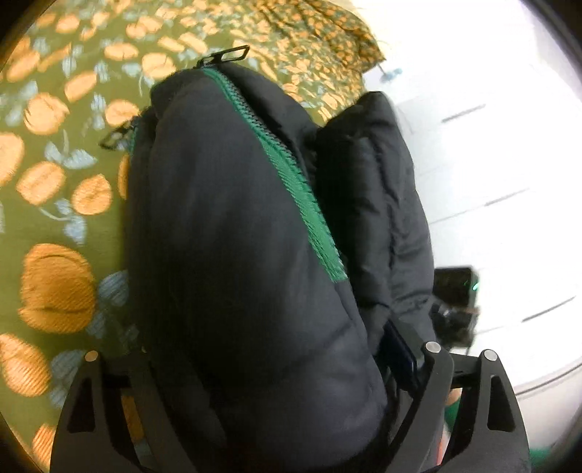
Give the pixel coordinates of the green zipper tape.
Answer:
[291, 174]

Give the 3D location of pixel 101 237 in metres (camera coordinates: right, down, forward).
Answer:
(-0.105, -0.003, 0.094)

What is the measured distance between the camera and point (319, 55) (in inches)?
24.93

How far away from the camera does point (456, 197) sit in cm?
115.0

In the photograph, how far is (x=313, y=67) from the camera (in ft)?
1.701

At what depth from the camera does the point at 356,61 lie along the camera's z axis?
93.3 centimetres

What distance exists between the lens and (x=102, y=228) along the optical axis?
96 mm

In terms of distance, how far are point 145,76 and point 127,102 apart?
0.042 meters

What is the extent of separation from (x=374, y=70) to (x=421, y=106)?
50.7 centimetres

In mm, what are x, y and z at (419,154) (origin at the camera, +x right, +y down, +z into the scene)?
(982, -664, 1384)

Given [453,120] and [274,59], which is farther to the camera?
[453,120]

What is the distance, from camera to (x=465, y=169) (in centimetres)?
111.7

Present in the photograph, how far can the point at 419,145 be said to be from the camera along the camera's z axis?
1385 millimetres

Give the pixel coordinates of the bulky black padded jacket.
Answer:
(232,262)

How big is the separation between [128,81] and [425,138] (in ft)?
6.041

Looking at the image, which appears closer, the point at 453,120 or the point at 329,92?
the point at 329,92

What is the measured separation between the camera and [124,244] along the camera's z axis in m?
0.104

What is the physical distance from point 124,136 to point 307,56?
683mm
